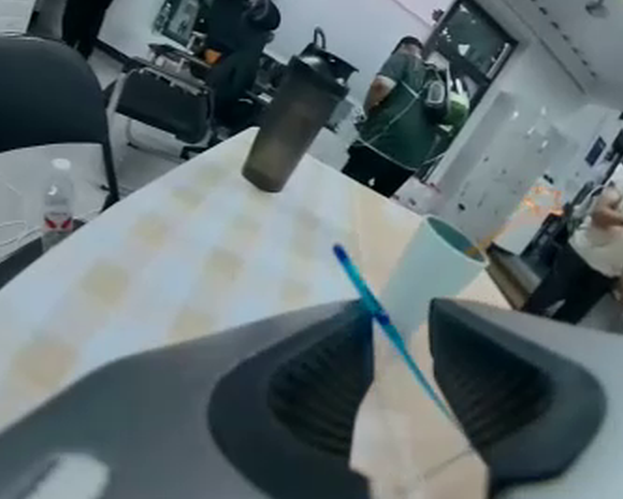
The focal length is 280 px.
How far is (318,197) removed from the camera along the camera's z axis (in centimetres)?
48.5

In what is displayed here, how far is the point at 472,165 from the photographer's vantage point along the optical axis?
2447mm

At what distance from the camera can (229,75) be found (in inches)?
55.11

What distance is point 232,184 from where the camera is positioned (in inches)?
15.08

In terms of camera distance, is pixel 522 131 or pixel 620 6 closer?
pixel 620 6

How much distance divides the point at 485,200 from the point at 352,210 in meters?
2.788

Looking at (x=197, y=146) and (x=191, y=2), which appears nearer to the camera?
(x=197, y=146)

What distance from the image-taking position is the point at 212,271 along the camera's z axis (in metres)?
0.263

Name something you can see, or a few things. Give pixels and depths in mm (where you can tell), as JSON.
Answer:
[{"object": "cup", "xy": [434, 262], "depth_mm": 243}, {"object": "blue shaft", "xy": [378, 314]}]

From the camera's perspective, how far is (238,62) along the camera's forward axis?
1376mm

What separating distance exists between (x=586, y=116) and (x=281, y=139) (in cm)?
445.7

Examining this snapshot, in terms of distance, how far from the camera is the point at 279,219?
1.232ft

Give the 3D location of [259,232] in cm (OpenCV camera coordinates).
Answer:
(-6.0, -1.8, 33.5)

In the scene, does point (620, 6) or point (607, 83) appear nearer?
point (620, 6)

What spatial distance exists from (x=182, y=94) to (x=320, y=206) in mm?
1286

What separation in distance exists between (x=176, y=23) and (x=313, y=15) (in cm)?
147.0

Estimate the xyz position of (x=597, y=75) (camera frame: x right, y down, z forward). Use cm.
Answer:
(354.4, -197.8, 185.3)

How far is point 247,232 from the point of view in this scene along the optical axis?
1.074ft
